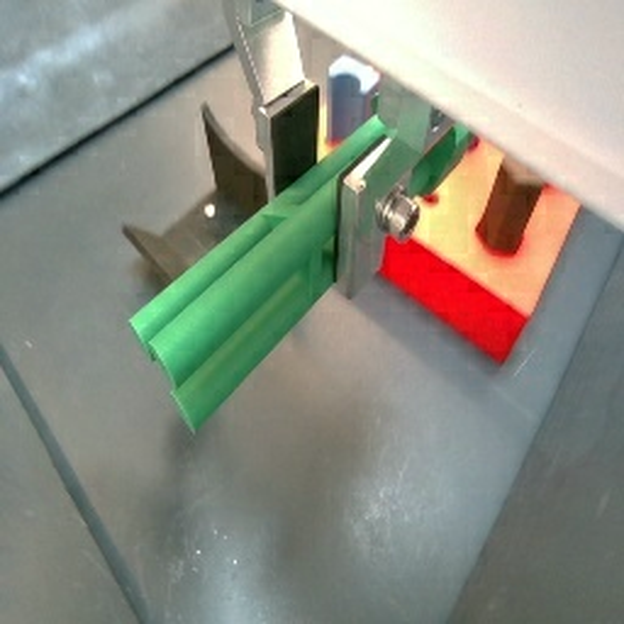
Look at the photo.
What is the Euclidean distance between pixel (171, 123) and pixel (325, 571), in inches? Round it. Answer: about 16 in
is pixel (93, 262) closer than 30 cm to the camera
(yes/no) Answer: no
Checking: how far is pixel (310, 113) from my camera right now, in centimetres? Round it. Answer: about 13 cm
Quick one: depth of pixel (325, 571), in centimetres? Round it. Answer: about 24 cm
